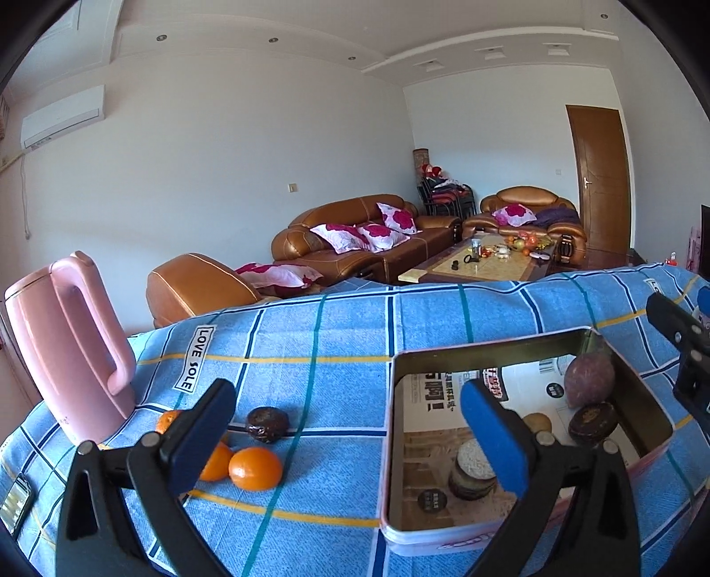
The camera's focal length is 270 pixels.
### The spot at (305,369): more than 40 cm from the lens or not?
No.

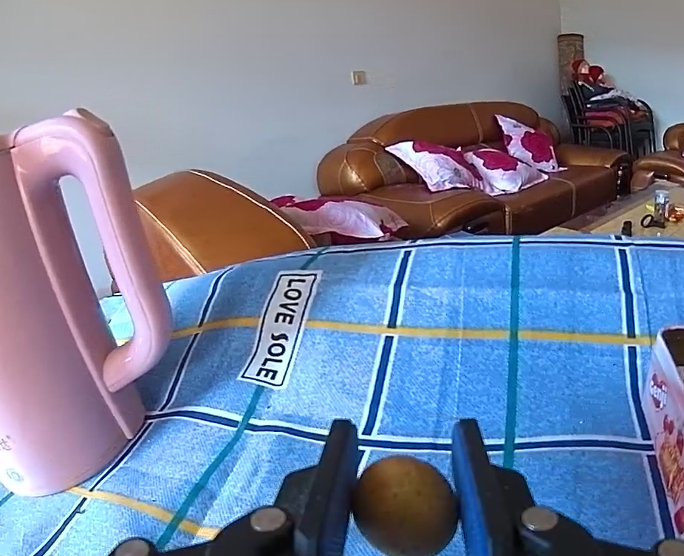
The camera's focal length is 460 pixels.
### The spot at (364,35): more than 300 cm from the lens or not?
No.

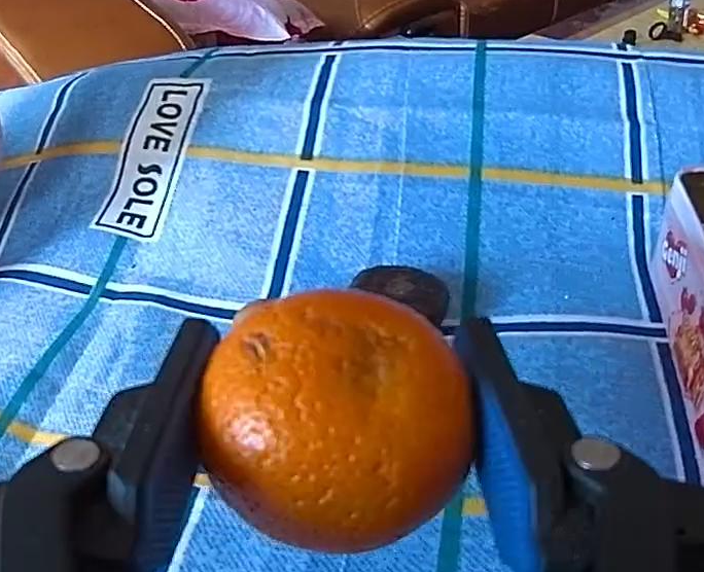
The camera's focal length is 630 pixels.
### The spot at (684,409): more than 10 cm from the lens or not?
Yes.

